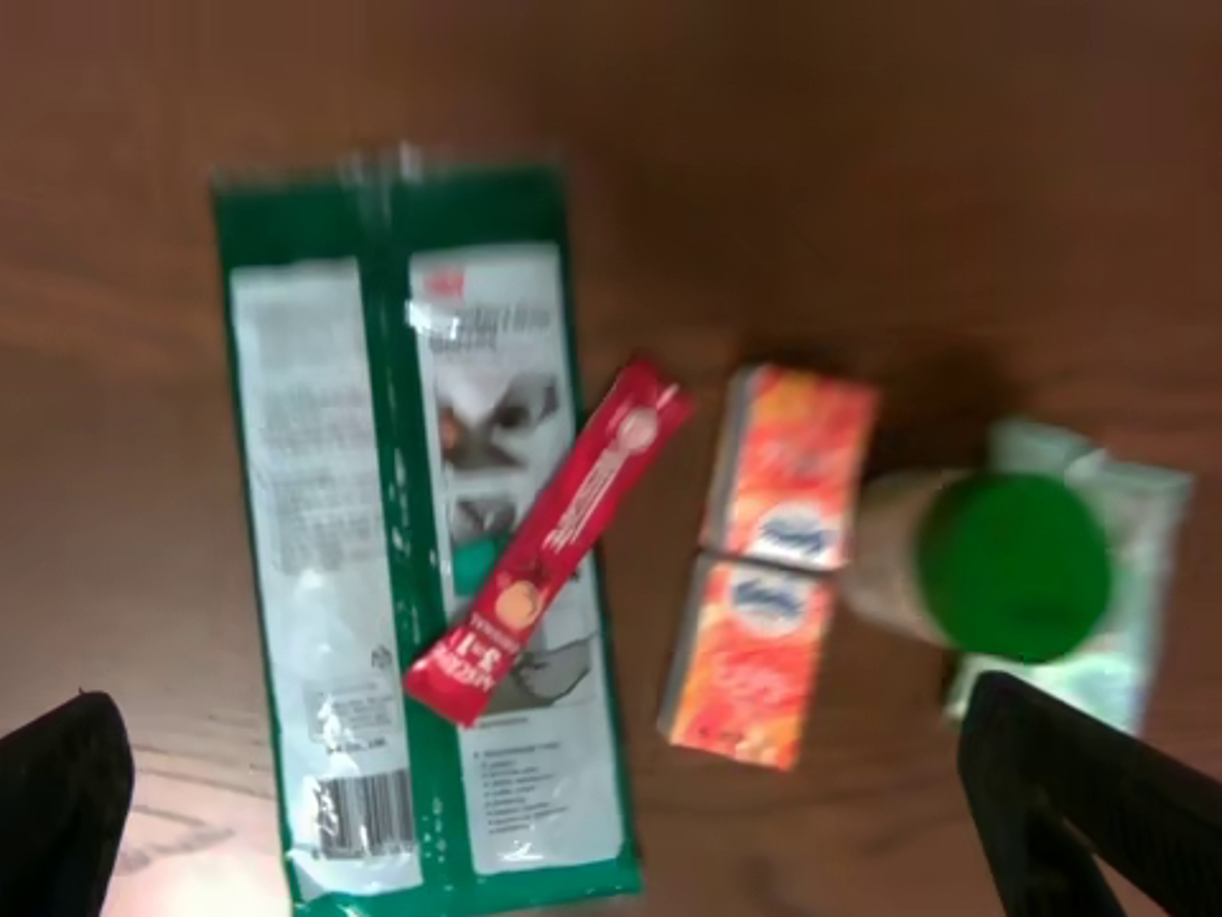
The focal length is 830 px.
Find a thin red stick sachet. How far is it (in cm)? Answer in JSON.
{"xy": [548, 541], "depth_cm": 32.0}
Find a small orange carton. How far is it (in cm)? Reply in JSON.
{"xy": [749, 666], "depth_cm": 31.9}
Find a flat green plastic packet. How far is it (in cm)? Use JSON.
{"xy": [388, 406], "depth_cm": 32.1}
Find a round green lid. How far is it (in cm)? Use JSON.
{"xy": [1006, 566], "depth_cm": 27.6}
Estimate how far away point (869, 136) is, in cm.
36.4
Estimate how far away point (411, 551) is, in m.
0.320
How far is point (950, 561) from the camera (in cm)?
27.6
